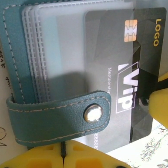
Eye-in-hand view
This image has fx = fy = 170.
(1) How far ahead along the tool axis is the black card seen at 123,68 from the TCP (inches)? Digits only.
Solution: 0.8
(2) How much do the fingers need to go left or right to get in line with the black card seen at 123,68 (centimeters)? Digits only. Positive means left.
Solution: -3.4
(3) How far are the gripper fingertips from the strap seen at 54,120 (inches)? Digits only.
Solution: 1.1
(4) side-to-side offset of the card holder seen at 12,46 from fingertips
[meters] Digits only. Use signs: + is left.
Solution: 0.021
